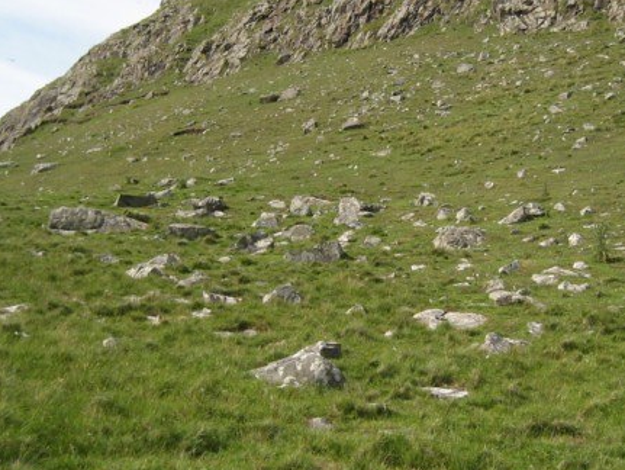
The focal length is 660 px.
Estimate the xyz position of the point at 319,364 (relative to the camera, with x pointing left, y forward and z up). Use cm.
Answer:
(-19, 1362, -263)

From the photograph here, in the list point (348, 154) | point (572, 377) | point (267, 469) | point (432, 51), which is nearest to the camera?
point (267, 469)

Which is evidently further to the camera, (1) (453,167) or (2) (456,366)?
(1) (453,167)

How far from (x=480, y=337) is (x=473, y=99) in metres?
39.4

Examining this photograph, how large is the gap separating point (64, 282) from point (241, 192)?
2033cm

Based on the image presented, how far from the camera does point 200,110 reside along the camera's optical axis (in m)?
71.3

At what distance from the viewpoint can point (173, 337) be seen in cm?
1570

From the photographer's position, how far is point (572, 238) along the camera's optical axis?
77.7 ft

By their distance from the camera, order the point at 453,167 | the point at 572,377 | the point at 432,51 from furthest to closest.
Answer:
the point at 432,51 → the point at 453,167 → the point at 572,377

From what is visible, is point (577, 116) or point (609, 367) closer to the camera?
point (609, 367)

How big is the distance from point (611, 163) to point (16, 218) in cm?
2792

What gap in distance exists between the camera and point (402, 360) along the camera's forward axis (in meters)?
14.7

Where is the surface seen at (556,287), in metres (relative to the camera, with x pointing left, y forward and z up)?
(-7.50, 19.45, -1.65)

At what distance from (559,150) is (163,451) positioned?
1321 inches

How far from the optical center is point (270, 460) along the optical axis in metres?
9.95

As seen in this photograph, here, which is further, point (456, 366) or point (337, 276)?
point (337, 276)

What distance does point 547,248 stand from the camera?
23518 millimetres

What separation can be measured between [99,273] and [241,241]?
753cm

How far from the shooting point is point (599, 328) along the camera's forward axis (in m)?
15.9

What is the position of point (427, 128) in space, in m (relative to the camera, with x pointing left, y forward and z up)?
(-8.65, 48.58, 8.08)

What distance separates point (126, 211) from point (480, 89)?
34140 millimetres

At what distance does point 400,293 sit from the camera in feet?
65.8

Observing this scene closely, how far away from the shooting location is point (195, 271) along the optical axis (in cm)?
2199
